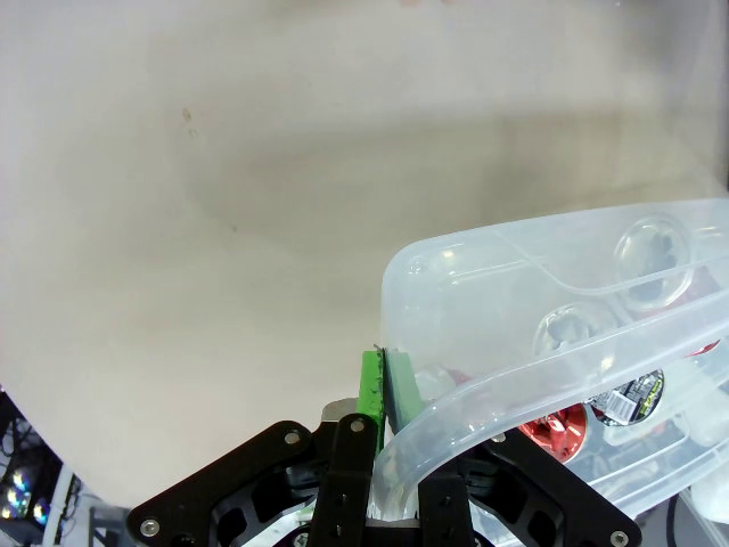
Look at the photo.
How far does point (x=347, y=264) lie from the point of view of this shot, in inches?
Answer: 13.0 in
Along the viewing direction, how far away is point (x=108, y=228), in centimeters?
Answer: 27.4 cm
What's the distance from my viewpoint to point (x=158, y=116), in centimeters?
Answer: 24.5 cm
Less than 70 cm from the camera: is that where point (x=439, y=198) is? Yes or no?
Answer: yes
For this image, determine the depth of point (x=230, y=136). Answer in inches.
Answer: 10.3 in
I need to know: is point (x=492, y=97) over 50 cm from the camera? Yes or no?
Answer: no
